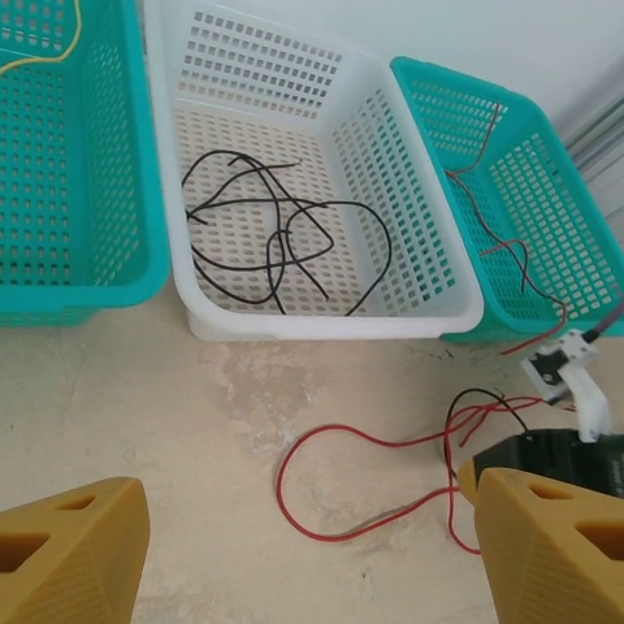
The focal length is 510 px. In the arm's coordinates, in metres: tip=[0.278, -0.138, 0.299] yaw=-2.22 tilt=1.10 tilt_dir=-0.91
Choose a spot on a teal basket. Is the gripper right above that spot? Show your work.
Teal basket: pixel (40, 230)
Where the gripper would land: (97, 591)
Offset right in the picture ~ -0.099 m
Offset up in the picture ~ 0.243 m
Picture right, in the arm's axes = (cos(yaw), sin(yaw)) = (cos(-2.22), sin(-2.22)) = (-0.605, -0.797)
Picture up, in the arm's axes = (-sin(yaw), cos(yaw)) = (0.797, -0.605)
Move = offset right * picture right + offset up * picture up = -0.099 * (-0.605, -0.797) + 0.243 * (0.797, -0.605) = (0.254, -0.068) m
New position = tip + move = (0.278, -0.138) + (0.254, -0.068) = (0.532, -0.206) m
Length of the move = sqrt(0.254**2 + (-0.068)**2) = 0.263 m
Lined up (within 0.02 m)? 0.263 >= 0.02, so no
